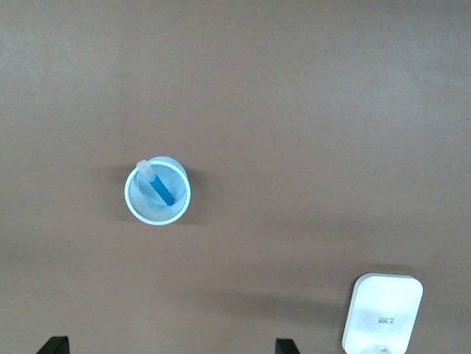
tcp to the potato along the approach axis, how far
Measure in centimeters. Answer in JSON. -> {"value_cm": null}
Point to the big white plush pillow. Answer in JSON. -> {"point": null}
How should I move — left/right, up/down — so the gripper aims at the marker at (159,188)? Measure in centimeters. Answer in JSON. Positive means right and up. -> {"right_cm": -4.5, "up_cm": 6.3}
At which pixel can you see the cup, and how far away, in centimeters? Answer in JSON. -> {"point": [178, 209], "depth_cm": 50.5}
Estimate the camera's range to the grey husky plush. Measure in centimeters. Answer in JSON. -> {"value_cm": null}
